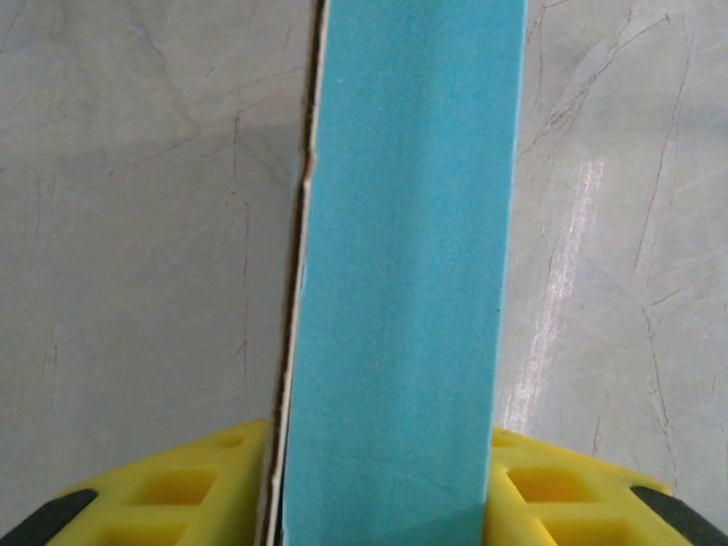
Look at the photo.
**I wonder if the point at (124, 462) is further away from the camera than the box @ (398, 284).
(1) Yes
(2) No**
1

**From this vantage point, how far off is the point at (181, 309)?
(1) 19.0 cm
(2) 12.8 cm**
1

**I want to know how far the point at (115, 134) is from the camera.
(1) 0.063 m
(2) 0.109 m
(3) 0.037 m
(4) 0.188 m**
4

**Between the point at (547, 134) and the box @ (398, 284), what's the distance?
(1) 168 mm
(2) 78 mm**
1

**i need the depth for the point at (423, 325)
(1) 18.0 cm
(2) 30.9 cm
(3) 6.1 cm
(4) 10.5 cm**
3

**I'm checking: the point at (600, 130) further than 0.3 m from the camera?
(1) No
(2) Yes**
1

